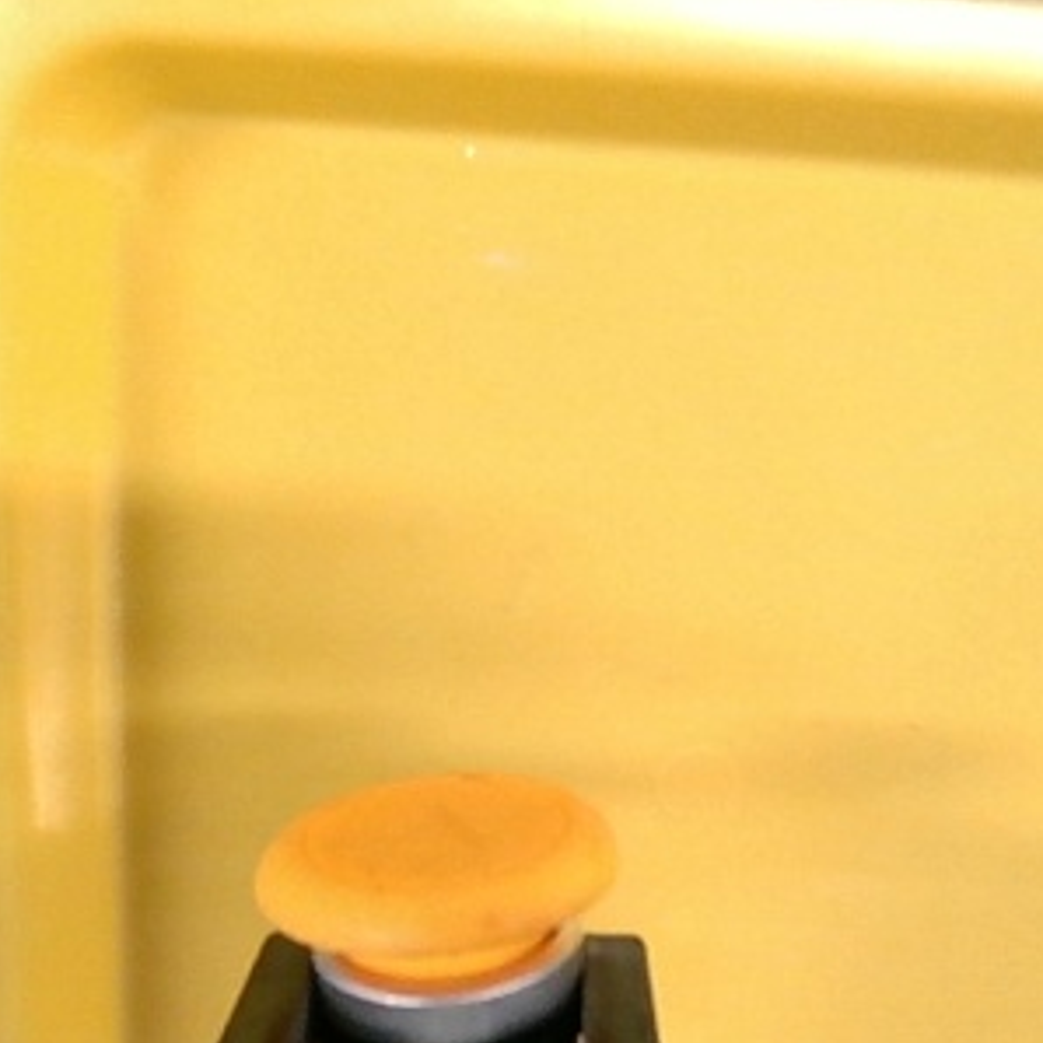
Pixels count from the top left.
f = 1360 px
Can I get the width of the yellow-capped button near (421, 880)? (Unit: mm)
Answer:
38 mm
Depth to the yellow tray near (988, 460), please. (Unit: mm)
Answer:
242 mm
If I'm looking through this camera, how far away is the yellow-capped button near (421, 880)? (Unit: mm)
Answer:
140 mm
How far is the yellow tray near (988, 460) located from the yellow-capped button near (421, 880)? (Unit: mm)
Answer:
147 mm
